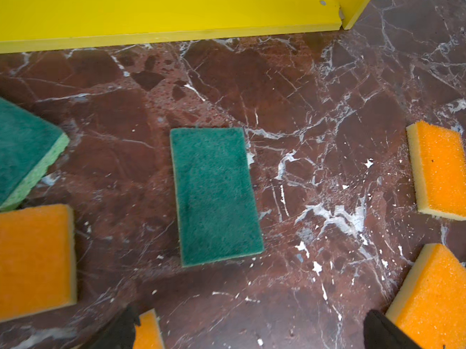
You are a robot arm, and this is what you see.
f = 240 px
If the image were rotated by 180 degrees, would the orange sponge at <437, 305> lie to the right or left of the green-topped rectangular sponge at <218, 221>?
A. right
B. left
B. left
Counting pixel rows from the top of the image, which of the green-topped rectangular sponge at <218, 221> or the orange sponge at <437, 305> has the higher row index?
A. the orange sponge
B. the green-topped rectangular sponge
A. the orange sponge
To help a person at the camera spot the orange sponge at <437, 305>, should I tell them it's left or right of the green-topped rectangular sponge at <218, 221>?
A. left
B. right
B. right
